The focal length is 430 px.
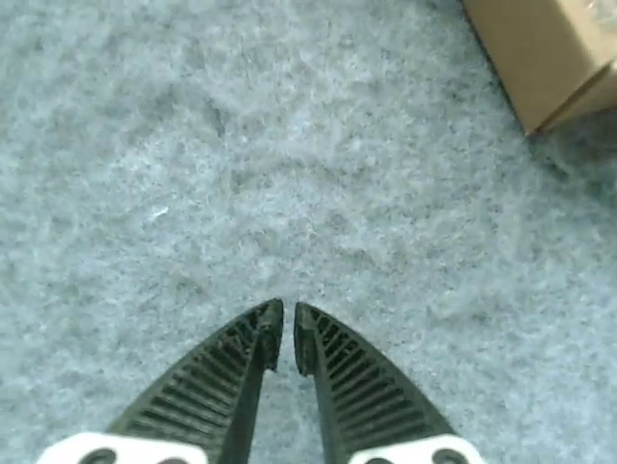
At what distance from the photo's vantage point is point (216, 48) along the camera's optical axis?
15.5 cm

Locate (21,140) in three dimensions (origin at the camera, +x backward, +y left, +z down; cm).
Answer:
(-15.6, 10.0, -3.2)

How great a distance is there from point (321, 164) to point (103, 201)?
75 mm

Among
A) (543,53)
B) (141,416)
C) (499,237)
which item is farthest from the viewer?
(499,237)

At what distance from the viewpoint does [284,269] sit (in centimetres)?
14.1

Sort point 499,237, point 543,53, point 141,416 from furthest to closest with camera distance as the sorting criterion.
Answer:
point 499,237
point 543,53
point 141,416

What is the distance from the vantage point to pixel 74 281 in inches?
5.75

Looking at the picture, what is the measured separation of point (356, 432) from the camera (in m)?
0.080

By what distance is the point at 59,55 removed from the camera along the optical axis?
0.160 meters

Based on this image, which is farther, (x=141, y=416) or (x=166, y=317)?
(x=166, y=317)

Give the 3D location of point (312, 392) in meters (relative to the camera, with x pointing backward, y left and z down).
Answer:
(-0.133, -0.001, 0.049)

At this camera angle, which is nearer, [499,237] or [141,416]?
[141,416]

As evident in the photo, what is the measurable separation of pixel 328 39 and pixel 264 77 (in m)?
0.026

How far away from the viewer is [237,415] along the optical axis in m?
0.085

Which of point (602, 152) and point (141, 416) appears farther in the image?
point (602, 152)

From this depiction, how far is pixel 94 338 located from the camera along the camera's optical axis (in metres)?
0.142

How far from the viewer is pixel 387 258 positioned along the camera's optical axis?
0.139m

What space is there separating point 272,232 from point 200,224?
0.080 feet

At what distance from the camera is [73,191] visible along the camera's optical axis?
15.1 centimetres

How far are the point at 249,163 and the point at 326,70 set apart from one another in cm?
4.2

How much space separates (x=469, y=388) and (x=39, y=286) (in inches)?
5.57

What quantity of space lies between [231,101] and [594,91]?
0.109 meters

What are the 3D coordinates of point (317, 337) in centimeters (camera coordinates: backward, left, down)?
(-10.9, -0.2, 2.7)
